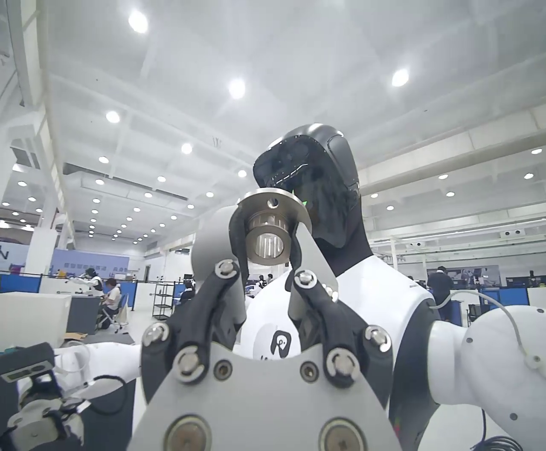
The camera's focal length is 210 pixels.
(1) Along the viewing direction, how far away is the flanged pulley at (268, 233) (centimeters)? A rough figure will do.
Solution: 13
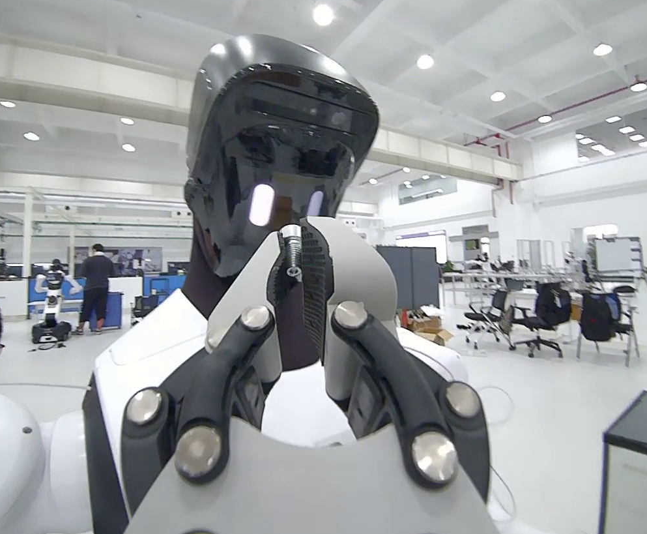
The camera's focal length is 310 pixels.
(2) Along the viewing direction, how far away is the spot at (285, 84) (centimeters)? A rough figure will do.
Solution: 22
